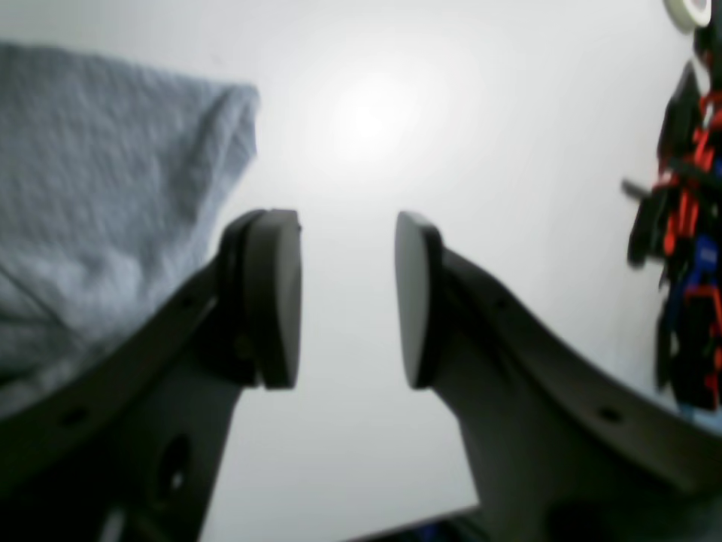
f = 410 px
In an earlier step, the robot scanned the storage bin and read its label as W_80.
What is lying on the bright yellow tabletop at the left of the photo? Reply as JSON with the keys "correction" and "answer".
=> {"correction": "The tabletop is white, not bright yellow.", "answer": "a piece of fabric"}
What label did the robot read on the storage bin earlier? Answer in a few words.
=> The label was W_80.
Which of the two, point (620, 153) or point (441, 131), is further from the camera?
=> Point (620, 153) lies farther out.
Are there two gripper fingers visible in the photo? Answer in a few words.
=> Yes, there are two.
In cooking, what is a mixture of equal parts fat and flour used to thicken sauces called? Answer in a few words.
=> It is called a roux.
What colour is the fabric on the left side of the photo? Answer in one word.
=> Grey
